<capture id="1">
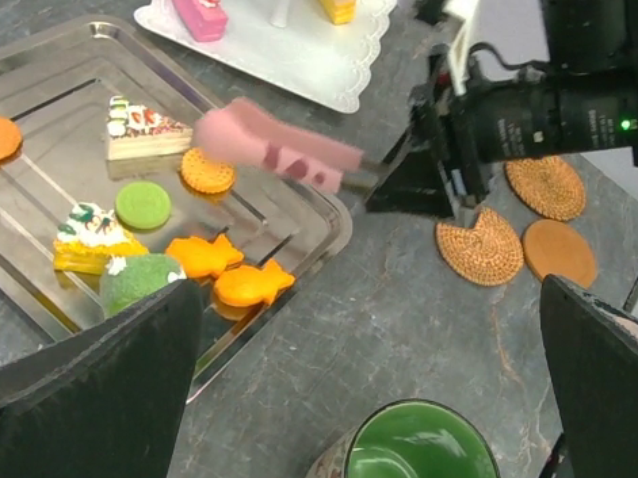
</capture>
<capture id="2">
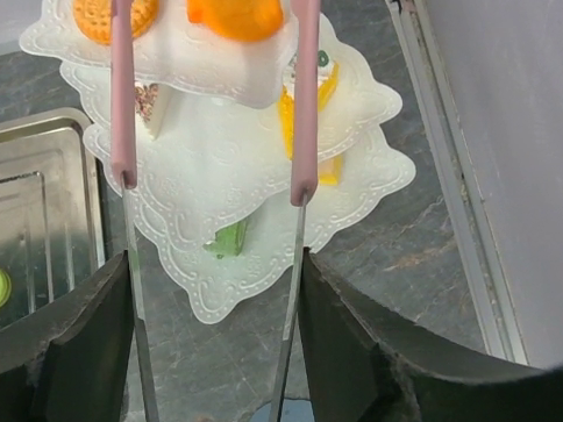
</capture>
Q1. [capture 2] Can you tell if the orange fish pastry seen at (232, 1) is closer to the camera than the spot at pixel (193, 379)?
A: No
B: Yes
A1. B

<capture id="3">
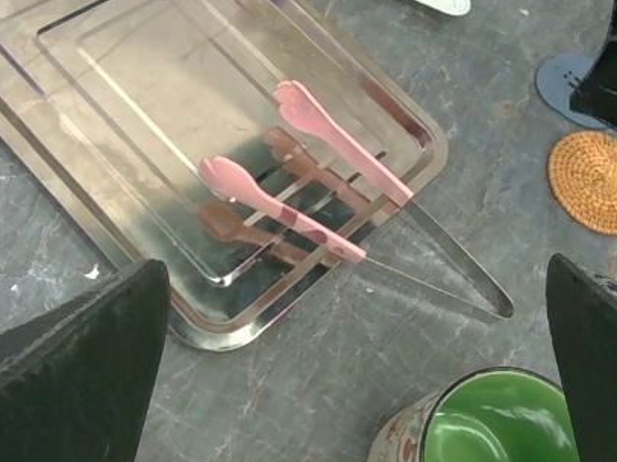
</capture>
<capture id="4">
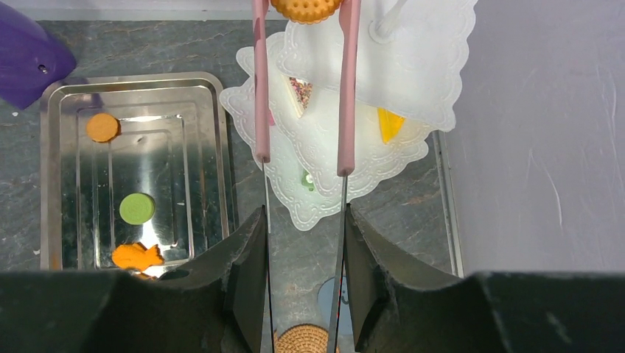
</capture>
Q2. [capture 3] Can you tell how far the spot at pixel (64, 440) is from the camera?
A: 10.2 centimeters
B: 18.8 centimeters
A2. A

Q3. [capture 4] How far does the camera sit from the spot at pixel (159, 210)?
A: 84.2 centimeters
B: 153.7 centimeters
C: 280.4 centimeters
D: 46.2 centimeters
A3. D

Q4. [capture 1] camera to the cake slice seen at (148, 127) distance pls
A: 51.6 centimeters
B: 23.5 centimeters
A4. A

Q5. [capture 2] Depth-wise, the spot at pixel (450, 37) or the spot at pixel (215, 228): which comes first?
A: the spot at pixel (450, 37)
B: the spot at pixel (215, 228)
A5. B

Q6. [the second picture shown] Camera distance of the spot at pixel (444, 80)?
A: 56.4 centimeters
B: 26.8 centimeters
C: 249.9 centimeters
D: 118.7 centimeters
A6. A

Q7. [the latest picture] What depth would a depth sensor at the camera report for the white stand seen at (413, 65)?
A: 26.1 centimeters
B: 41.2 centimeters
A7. A

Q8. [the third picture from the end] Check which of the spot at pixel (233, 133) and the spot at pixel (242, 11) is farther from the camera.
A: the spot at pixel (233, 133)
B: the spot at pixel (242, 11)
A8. A

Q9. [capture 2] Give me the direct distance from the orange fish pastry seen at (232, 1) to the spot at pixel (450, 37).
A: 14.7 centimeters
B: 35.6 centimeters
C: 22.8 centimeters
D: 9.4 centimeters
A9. B

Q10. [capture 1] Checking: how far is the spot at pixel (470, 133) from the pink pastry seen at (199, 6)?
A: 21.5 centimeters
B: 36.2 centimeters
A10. B

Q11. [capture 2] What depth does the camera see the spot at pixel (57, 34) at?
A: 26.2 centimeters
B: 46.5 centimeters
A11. A

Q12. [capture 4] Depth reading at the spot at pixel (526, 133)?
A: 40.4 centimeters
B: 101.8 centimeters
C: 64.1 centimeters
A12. A

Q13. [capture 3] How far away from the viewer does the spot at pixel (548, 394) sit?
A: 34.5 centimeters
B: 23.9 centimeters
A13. A

